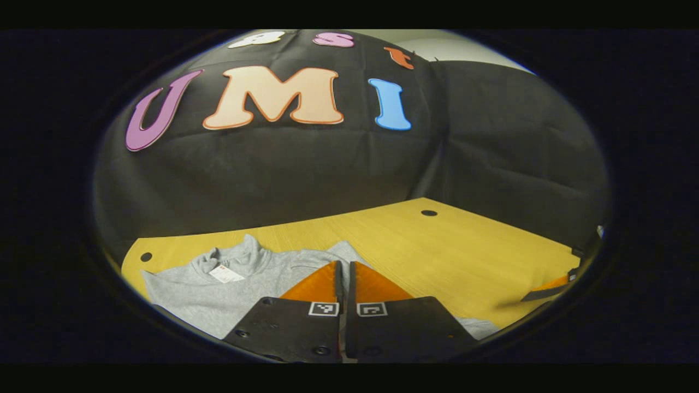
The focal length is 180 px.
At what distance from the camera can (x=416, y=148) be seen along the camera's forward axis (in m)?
0.53

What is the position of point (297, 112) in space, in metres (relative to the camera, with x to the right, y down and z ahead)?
(-0.127, -0.247, 0.364)

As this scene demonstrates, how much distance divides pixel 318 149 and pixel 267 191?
177 millimetres

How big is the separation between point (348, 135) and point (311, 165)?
0.13 metres

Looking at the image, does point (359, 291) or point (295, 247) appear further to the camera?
point (295, 247)

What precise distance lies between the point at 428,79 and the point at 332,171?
0.54 metres

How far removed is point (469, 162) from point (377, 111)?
443 millimetres

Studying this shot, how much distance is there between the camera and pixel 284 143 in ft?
1.26

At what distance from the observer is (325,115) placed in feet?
1.27

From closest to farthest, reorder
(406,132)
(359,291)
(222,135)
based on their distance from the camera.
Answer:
1. (359,291)
2. (222,135)
3. (406,132)

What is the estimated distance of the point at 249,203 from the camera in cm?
40.5

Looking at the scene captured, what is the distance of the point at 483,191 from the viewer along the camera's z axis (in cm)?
63.5

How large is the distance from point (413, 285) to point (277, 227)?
36.8 cm

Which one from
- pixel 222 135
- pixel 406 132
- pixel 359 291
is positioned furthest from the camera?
pixel 406 132

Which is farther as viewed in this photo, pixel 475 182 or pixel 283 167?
pixel 475 182

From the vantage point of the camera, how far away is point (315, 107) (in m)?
0.37

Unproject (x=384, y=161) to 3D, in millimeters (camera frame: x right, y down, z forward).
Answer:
(101, -128, 488)

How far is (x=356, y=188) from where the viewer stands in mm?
486

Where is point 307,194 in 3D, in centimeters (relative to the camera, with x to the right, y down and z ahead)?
(-11.0, -1.9, 44.3)

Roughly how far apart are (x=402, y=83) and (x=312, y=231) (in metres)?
0.58

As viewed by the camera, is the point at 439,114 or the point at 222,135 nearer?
the point at 222,135

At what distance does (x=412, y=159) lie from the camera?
0.54 metres

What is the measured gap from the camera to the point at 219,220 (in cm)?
38.8
